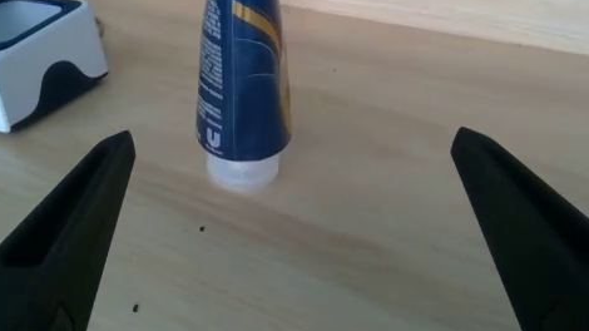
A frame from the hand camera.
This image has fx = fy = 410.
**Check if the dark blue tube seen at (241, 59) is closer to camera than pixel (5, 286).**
No.

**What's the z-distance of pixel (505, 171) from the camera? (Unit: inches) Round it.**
4 in.

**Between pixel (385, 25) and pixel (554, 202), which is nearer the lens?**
Pixel (554, 202).

